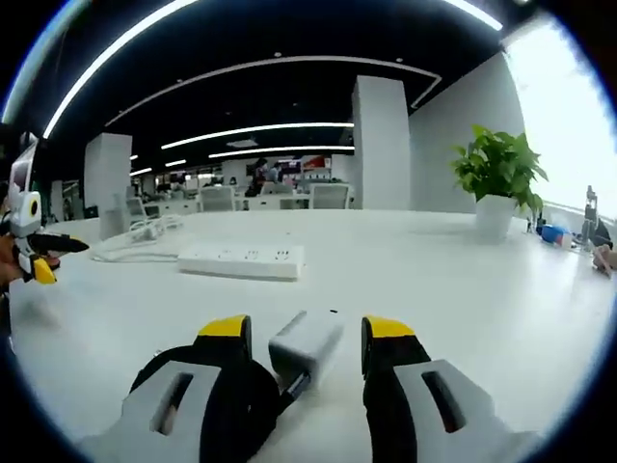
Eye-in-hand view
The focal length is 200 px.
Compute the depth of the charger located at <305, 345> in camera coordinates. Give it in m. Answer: 0.10m.
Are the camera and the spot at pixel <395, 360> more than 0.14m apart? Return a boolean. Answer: False
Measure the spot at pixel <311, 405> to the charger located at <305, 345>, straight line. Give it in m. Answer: 0.04m.
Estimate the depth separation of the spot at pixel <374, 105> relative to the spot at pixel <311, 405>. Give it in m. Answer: 2.63m.
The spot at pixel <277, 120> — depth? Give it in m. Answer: 4.16m.
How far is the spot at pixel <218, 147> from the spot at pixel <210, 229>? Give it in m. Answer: 5.04m.
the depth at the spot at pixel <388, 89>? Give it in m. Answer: 2.63m.
